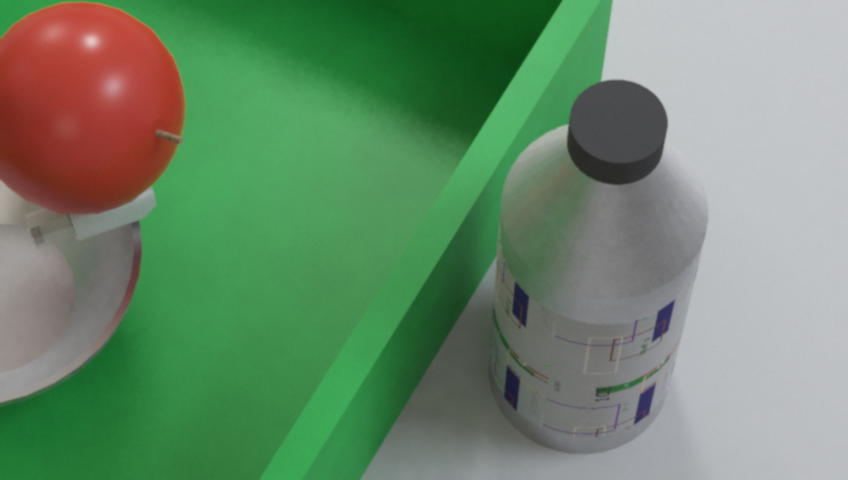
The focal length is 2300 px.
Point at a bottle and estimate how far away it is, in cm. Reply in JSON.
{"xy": [594, 273], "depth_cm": 72.6}
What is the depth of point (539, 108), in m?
0.830
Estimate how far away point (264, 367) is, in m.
0.849
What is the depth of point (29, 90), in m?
0.768
